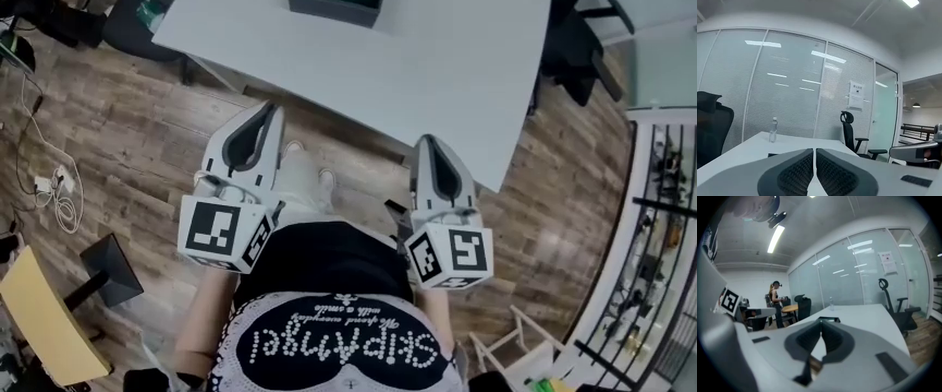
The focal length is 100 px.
Operator: Estimate the camera's range to point (882,46).
Robot: 2.06 m from the camera.
Operator: What depth would a depth sensor at the camera report for point (863,146)?
Robot: Maybe 1.61 m.
Operator: For this image, determine the depth of point (731,105).
Robot: Around 1.14 m.
Operator: depth of point (796,89)
Robot: Roughly 1.43 m from the viewpoint.
